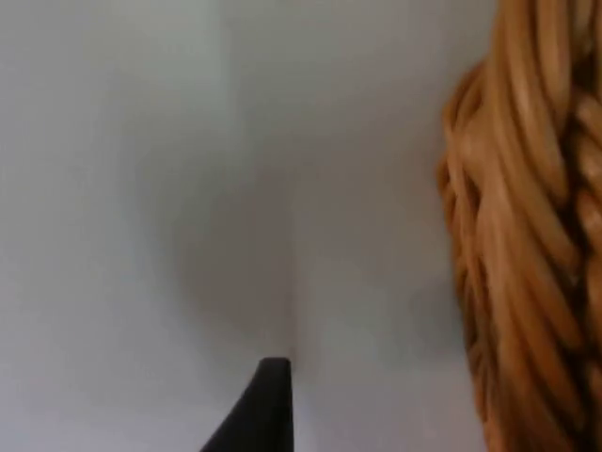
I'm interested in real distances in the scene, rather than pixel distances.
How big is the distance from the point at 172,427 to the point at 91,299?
0.119 feet

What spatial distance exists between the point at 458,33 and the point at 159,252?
83 millimetres

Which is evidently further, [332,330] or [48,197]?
[332,330]

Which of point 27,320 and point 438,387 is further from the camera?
point 438,387

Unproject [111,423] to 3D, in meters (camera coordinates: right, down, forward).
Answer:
(-0.044, 0.042, 0.131)

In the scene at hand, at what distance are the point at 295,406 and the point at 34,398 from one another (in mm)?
59

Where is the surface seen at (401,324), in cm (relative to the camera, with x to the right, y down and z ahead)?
(2.5, 2.2, 14.7)

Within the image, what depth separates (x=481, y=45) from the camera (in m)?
0.134

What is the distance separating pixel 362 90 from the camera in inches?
5.18

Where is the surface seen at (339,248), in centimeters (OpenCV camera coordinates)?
(0.8, 0.3, 13.9)

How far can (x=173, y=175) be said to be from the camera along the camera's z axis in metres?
0.123

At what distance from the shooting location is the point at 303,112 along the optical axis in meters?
0.129

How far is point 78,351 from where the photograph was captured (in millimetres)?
126

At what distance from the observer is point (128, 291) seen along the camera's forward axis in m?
0.126

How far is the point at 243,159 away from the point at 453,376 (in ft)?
0.259

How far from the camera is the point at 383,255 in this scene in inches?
5.58

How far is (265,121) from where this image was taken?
126 millimetres

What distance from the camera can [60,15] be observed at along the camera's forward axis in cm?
11.0

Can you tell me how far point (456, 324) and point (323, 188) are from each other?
50 millimetres

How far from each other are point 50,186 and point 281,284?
0.054 m
